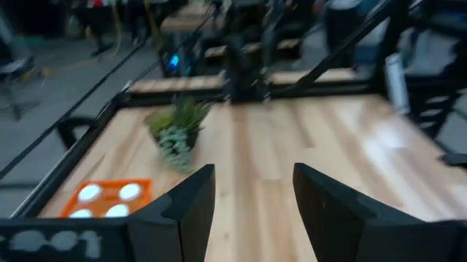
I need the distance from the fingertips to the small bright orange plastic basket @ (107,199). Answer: 12.1 in
